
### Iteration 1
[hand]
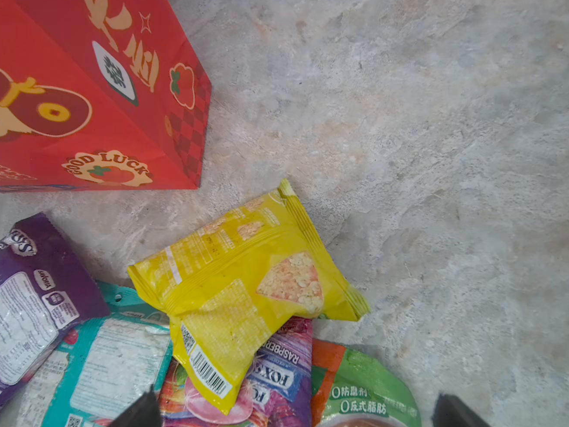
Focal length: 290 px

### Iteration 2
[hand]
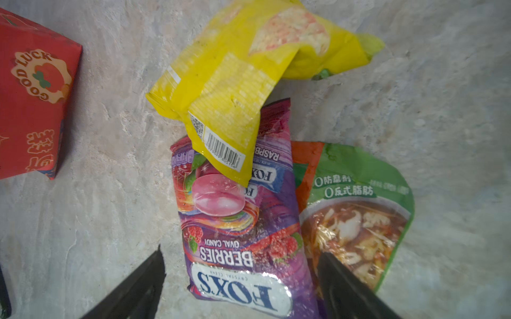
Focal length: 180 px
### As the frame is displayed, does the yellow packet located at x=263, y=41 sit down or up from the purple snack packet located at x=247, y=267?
up

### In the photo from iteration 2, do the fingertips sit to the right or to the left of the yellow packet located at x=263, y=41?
left

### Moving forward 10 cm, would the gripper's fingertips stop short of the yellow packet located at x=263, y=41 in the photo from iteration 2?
no

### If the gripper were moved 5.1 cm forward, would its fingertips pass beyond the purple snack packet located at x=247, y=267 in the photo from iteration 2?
yes

